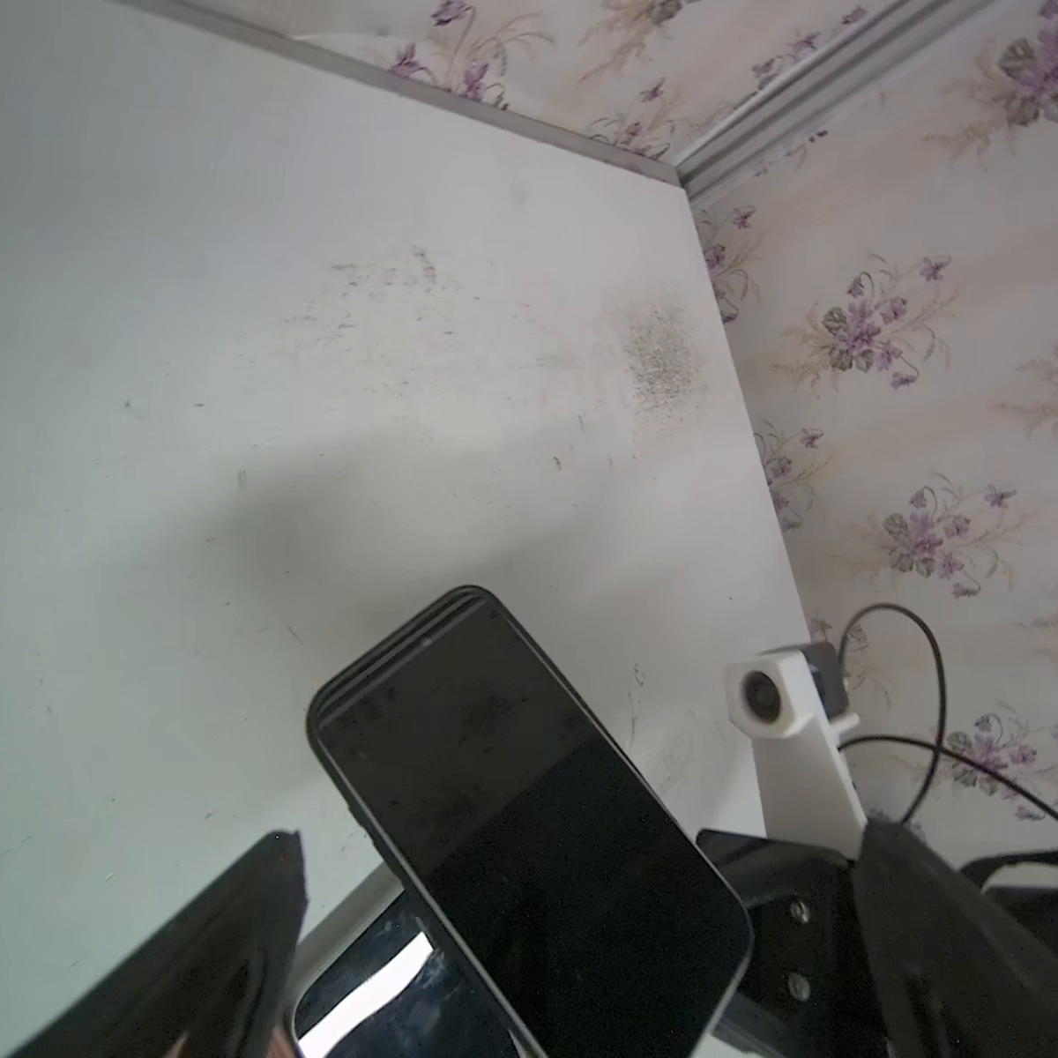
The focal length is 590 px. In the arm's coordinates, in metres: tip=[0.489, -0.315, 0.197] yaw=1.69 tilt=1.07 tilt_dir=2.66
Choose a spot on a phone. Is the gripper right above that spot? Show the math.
Phone: pixel (596, 927)
Going straight down, the gripper lands at: (224, 796)
Gap right in the picture ~ 0.066 m
Gap up in the picture ~ -0.030 m
Picture right, in the arm's axes = (cos(yaw), sin(yaw)) = (cos(1.69), sin(1.69)) = (-0.119, 0.993)
Picture up, in the arm's axes = (-sin(yaw), cos(yaw)) = (-0.993, -0.119)
Move = gap right * picture right + gap up * picture up = 0.066 * (-0.119, 0.993) + (-0.030) * (-0.993, -0.119) = (0.022, 0.069) m
Goal = tip + move = (0.489, -0.315) + (0.022, 0.069) = (0.511, -0.246) m
Distance to move = sqrt(0.022**2 + 0.069**2) = 0.072 m
Lined up (within 0.02 m)? 0.072 >= 0.02, so no
